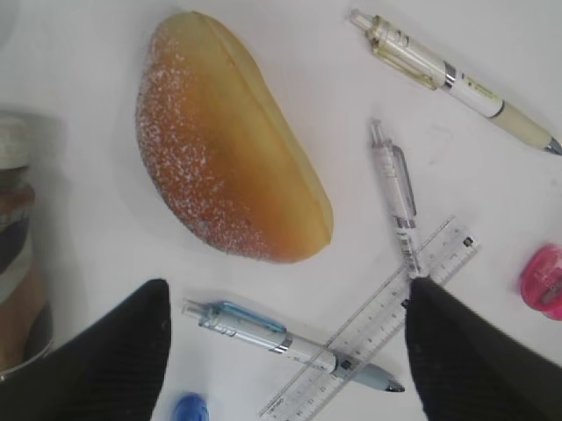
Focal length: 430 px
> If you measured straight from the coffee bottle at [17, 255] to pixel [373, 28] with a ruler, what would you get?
186 mm
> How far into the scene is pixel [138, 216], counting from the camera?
215 mm
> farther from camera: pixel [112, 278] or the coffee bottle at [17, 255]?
pixel [112, 278]
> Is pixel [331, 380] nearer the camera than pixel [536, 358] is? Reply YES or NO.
NO
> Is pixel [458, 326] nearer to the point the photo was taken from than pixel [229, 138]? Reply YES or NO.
YES
